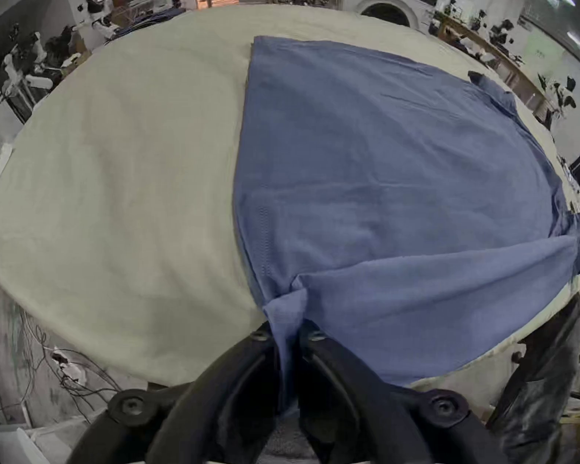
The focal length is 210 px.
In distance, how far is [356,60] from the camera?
0.733ft

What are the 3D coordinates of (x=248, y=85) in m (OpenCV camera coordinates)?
(-0.042, -0.150, 0.179)

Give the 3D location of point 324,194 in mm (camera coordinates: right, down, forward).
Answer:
(25, -27, 150)

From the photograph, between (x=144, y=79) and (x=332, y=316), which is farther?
(x=144, y=79)

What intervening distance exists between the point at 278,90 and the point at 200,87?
8.3cm

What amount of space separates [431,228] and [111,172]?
290 millimetres

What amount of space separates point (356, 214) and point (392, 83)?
0.208 m

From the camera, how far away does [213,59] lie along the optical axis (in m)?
0.203

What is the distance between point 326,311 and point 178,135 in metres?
0.187

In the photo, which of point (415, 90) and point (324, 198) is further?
point (415, 90)

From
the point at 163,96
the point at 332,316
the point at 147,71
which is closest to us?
the point at 332,316

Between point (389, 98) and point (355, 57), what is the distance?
0.107 metres

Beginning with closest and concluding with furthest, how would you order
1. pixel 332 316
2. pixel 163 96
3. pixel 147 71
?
1. pixel 332 316
2. pixel 163 96
3. pixel 147 71

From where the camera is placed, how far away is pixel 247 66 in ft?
0.632

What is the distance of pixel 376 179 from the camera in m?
0.155

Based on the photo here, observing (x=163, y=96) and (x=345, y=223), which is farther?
(x=163, y=96)

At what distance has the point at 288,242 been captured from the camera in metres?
0.140

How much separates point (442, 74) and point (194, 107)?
0.422 m

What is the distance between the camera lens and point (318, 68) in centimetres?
20.0

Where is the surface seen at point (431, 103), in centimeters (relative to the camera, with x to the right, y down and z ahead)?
(19.1, -17.1, 20.5)

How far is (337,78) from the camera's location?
0.195 metres

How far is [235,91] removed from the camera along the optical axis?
173 millimetres

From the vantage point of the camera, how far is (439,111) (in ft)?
0.666
